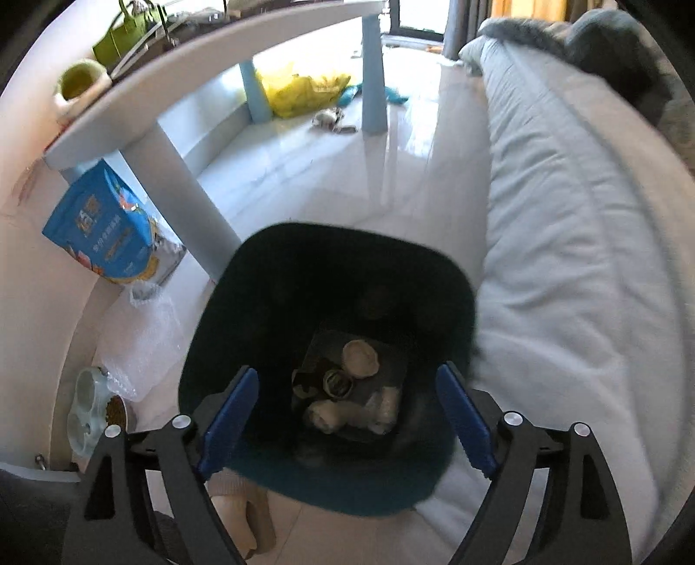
[request] What's the depth of pixel x=196, y=239 in this frame, in centimetres? Format: JSON
[reply] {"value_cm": 27.0}
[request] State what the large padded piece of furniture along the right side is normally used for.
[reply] It is normally used for sleeping or resting on.
[request] Quick check: how far is the dark teal trash bin seen at x=260, y=304 from pixel x=501, y=253, in centimetres? Format: JSON
[reply] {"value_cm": 26.6}
[request] From the camera's point of view, which is nearer: pixel x=286, y=481 or the dark teal trash bin seen at x=260, y=304? Format: JSON
[reply] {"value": "pixel x=286, y=481"}
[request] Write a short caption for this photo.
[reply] Gripper over a dark bin beside a bed
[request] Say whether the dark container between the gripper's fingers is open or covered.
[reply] Open at the top
